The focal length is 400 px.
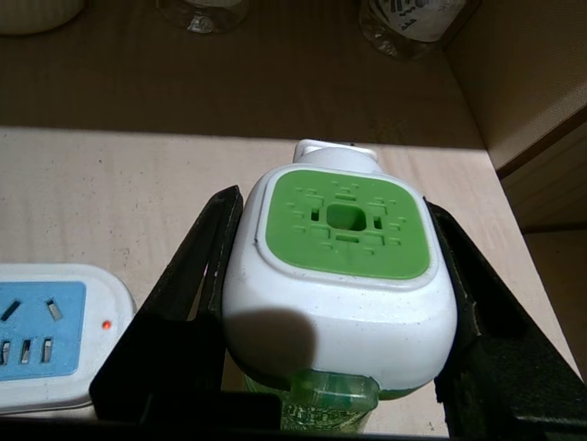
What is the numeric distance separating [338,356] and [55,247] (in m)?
0.166

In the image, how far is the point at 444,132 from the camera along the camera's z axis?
0.301 meters

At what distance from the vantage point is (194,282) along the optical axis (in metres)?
0.087

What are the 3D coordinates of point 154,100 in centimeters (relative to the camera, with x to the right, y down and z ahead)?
(-8.5, -7.3, 23.8)

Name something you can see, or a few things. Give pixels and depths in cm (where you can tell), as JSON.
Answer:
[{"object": "green liquid bottle", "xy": [321, 408]}, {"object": "power strip", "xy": [9, 337], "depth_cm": 14.1}]

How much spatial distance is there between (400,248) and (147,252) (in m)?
0.149

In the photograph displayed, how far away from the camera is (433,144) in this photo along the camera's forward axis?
11.51 inches

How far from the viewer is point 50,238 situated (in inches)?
7.36

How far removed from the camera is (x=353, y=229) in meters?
0.097

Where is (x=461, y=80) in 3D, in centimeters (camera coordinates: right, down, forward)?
(14.0, -11.7, 32.7)

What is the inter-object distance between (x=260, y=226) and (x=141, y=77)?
200mm

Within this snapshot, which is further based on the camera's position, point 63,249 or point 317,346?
point 63,249

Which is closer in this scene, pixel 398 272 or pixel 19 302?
pixel 398 272

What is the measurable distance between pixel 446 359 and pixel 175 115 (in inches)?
8.24

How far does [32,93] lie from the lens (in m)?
0.217

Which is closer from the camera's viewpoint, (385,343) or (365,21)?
(385,343)

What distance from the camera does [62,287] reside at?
0.153 m

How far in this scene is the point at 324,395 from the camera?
74mm
